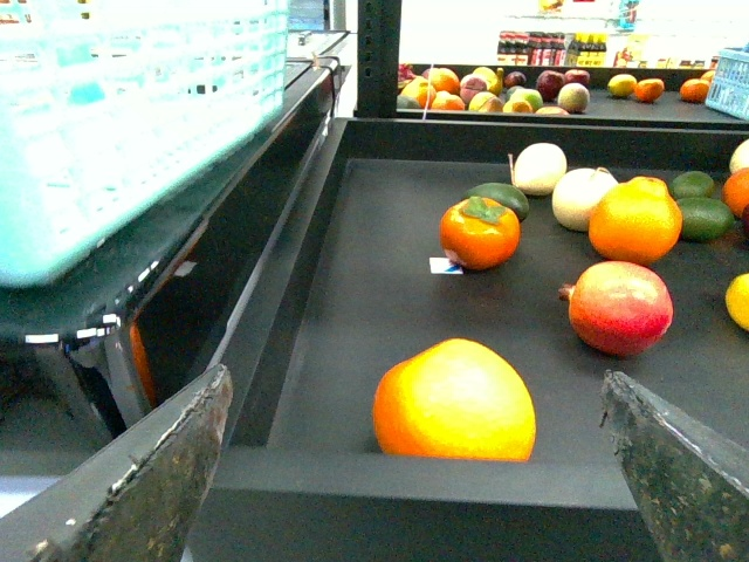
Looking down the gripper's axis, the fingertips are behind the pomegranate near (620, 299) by 242 millimeters.
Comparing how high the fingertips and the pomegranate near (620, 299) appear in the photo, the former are lower.
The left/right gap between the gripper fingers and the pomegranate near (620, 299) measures 192 millimeters right.
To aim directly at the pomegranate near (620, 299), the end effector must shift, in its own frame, down.
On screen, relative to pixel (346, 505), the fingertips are higher.
